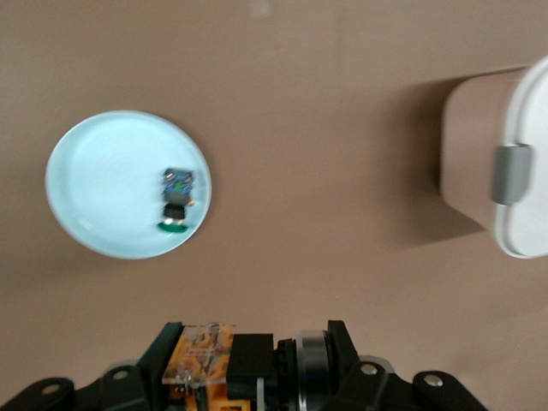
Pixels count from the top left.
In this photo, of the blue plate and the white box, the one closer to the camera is the white box.
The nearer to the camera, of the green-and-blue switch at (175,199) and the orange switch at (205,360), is the orange switch.
